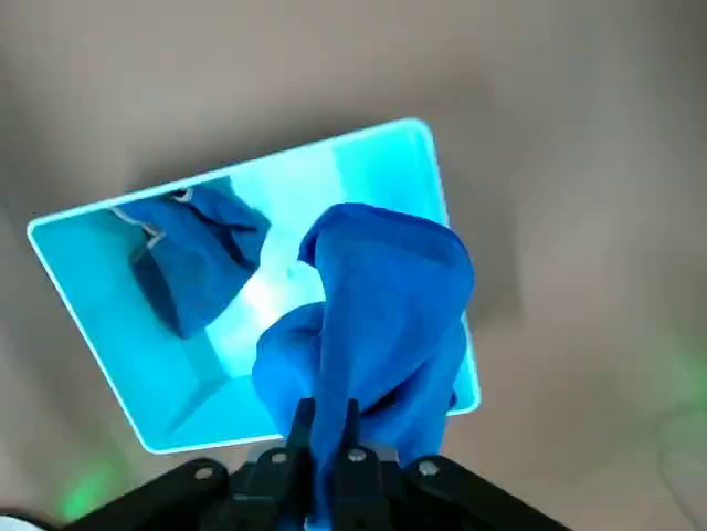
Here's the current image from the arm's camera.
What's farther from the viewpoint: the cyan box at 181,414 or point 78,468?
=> point 78,468
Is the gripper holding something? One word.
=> Yes
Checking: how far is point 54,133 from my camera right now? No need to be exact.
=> 408 millimeters
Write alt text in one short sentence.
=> A black gripper holds a blue cloth over a cyan bin with another blue cloth inside.
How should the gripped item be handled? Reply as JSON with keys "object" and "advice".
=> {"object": "blue cloth", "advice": "Keep a firm pinch and lift it slowly so it clears the bin's rim without snagging."}
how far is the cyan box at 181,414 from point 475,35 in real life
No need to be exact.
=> 453 millimeters
